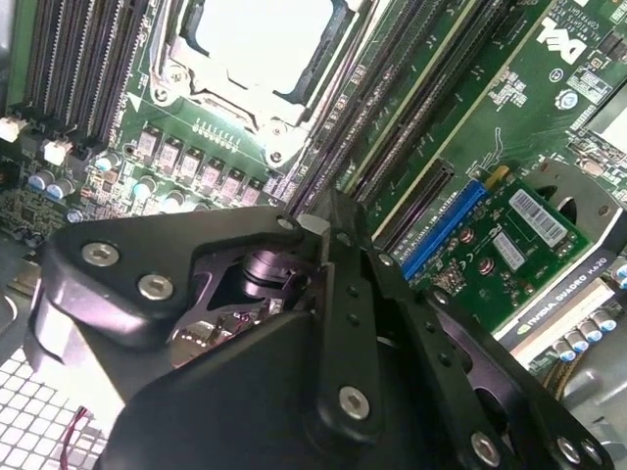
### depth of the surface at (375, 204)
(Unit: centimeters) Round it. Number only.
19

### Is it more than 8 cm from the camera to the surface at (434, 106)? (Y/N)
Y

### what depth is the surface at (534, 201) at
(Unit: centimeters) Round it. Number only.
14

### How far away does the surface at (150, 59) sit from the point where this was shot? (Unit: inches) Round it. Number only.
6

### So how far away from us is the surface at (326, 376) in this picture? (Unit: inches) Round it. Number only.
3

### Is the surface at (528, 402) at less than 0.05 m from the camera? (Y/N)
N

